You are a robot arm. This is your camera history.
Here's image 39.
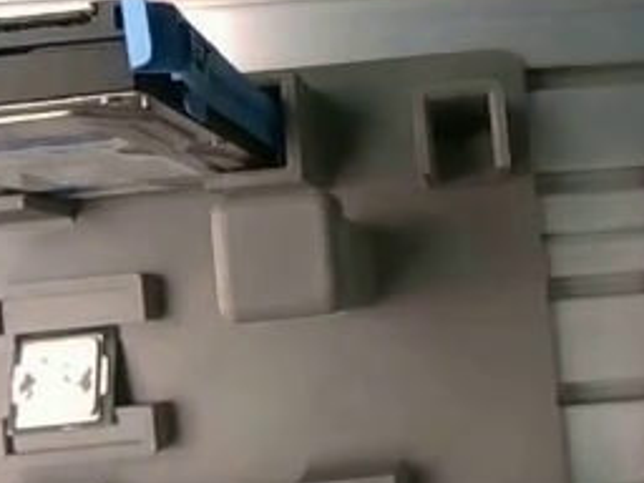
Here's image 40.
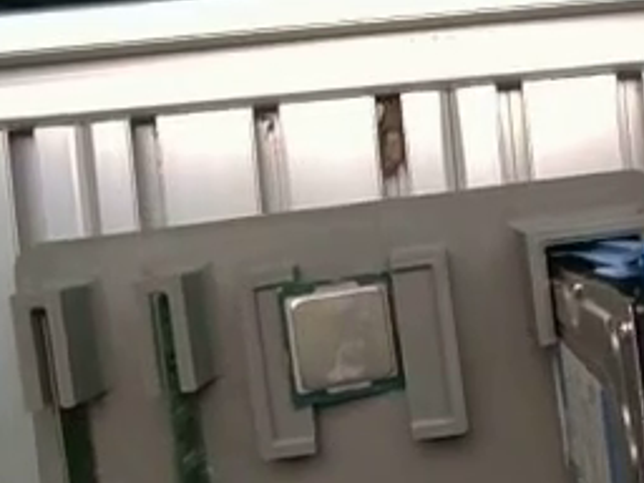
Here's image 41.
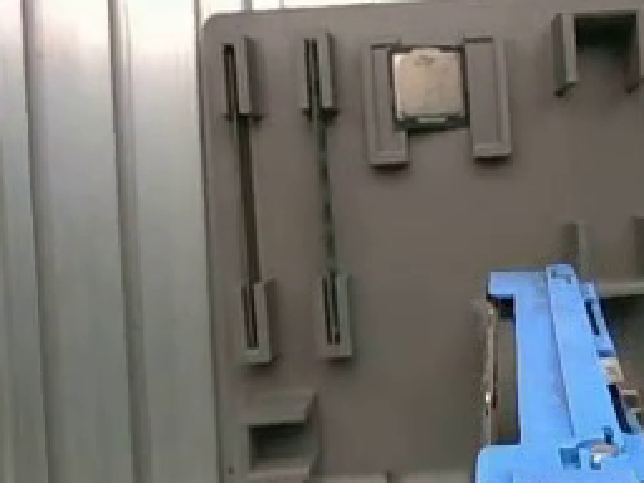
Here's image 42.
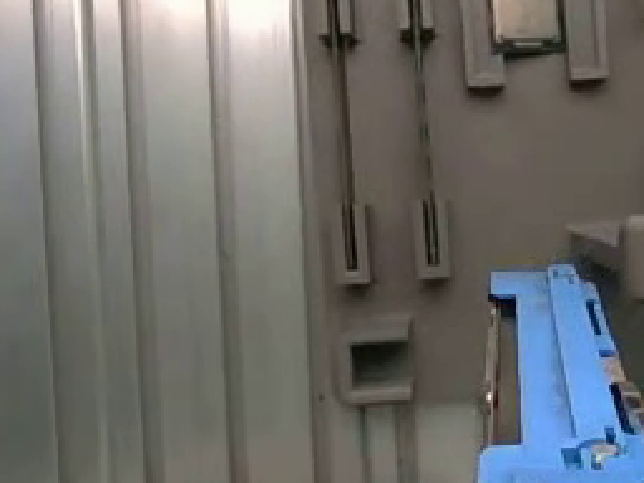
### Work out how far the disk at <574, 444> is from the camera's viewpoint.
About 5.5 inches from the camera.

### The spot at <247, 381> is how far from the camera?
Roughly 19.1 inches.

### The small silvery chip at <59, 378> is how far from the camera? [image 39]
The depth is 15.0 inches.

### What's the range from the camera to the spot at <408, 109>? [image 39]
Estimated at 14.6 inches.

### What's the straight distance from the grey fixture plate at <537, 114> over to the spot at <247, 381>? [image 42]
Best guess: 7.3 inches.

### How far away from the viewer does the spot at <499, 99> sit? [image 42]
The depth is 17.9 inches.

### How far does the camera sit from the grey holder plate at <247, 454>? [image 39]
It's 14.9 inches away.

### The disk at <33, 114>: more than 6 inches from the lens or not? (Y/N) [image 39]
Y

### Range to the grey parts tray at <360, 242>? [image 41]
The grey parts tray at <360, 242> sits about 18.4 inches away.

